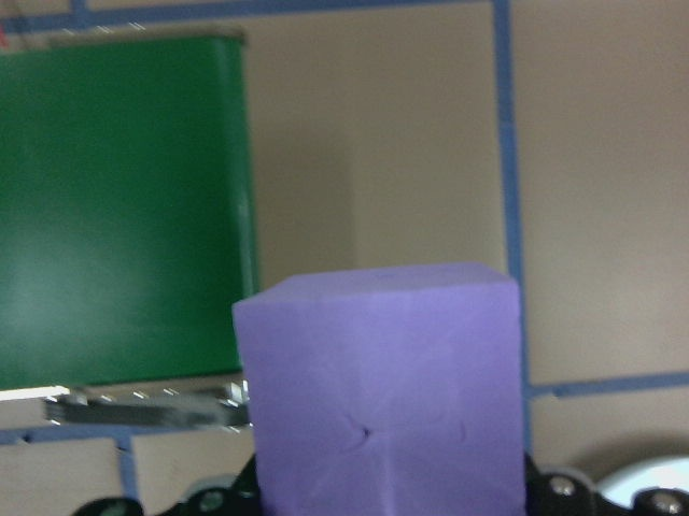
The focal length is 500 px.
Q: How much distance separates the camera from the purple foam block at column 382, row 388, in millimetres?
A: 109 millimetres
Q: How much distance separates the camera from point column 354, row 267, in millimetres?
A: 293 millimetres
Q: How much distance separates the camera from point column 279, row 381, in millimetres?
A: 110 millimetres
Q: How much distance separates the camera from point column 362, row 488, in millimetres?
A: 111 millimetres
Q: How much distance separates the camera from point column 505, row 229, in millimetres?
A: 297 millimetres
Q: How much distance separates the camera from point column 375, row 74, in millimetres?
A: 283 millimetres
